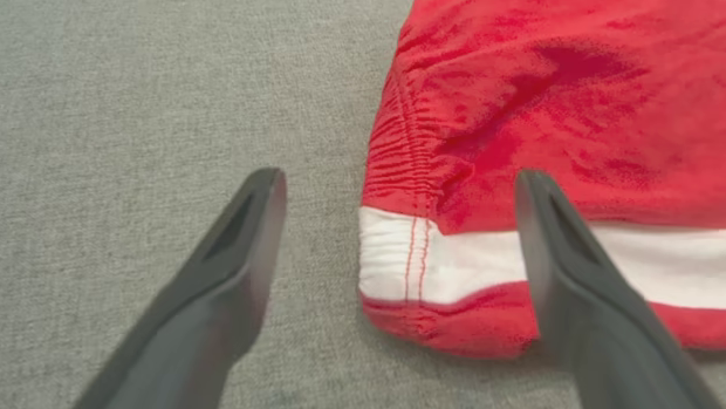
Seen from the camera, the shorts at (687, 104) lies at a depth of 160 mm.
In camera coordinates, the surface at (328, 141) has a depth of 212 mm.
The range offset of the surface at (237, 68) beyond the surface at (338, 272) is 70 mm.
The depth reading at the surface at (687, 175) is 161 mm.
